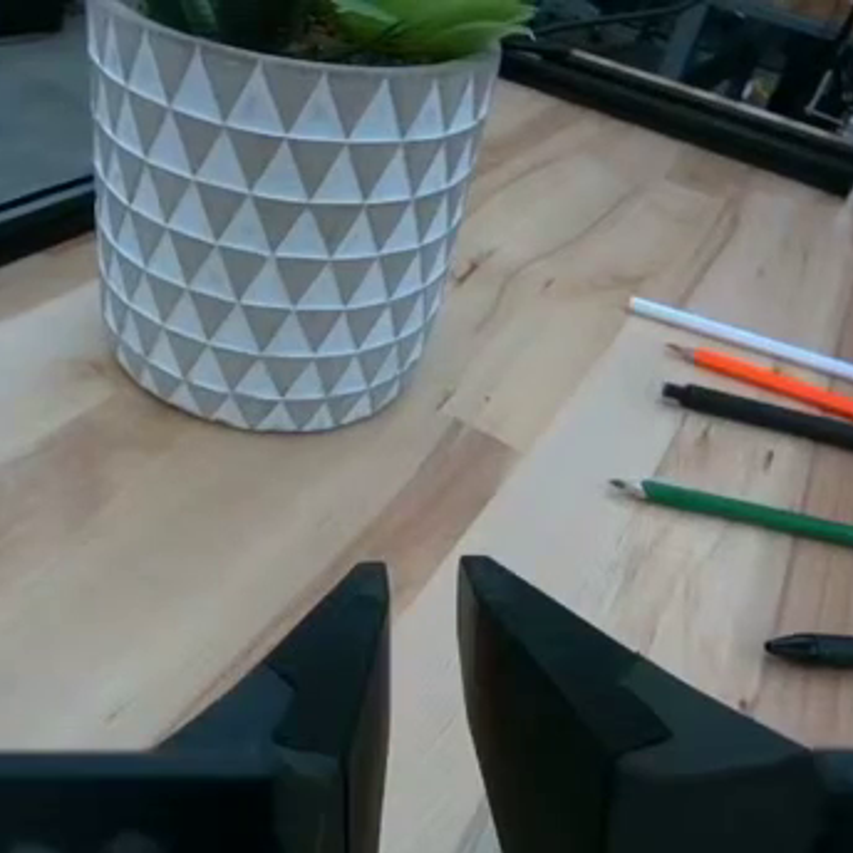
### To get the black pen at pixel <846, 435> out of the picture by the longest sideways route, do I slide it left or right?
left

### If the black pen at pixel <846, 435> were turned to face away from the green pencil at pixel <653, 492>, which way would it face in the image, left or right?
right

